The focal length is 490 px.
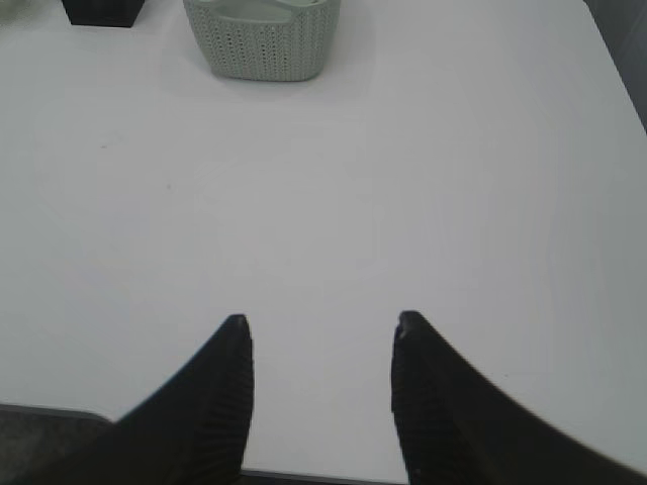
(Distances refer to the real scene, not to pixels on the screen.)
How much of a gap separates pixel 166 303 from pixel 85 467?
0.320 meters

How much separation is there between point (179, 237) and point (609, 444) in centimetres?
33.6

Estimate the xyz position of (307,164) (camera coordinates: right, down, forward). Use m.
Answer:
(-0.016, -0.054, 0.455)

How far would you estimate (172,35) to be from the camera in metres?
0.572

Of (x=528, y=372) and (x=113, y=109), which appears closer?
(x=528, y=372)

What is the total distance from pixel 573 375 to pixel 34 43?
2.031 feet

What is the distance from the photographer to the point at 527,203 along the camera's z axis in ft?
1.412

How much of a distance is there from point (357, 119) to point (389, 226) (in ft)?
0.438

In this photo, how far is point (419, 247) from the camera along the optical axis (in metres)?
0.402

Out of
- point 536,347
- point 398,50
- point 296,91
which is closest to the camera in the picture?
point 536,347

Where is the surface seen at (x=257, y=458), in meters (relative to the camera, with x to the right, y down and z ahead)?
(-0.042, 0.145, 0.309)

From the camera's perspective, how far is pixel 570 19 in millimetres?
601

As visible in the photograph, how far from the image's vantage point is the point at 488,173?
0.451 meters

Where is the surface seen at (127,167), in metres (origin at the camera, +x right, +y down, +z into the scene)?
(-0.178, -0.050, 0.449)

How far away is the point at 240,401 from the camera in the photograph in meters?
0.102

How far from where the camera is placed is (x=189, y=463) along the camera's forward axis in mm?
67

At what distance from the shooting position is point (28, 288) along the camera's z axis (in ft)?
1.231

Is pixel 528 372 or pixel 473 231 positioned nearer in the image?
pixel 528 372

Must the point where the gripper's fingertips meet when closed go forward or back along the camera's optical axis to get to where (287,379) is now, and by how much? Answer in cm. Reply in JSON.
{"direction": "forward", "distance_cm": 21.6}

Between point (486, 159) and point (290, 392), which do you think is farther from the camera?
point (486, 159)

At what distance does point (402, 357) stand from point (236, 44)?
437 mm

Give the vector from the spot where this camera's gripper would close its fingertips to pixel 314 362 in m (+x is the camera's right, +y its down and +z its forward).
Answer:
(-0.006, 0.071, 0.223)

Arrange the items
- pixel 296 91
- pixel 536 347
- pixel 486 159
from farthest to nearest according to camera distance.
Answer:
1. pixel 296 91
2. pixel 486 159
3. pixel 536 347

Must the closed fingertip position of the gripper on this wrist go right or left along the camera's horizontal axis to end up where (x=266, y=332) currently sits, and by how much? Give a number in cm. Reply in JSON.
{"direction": "left", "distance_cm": 4.1}

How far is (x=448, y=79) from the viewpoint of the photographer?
1.745 ft

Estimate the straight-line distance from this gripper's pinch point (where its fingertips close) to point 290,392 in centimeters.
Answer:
23.0

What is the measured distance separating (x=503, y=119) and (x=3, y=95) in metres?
0.503
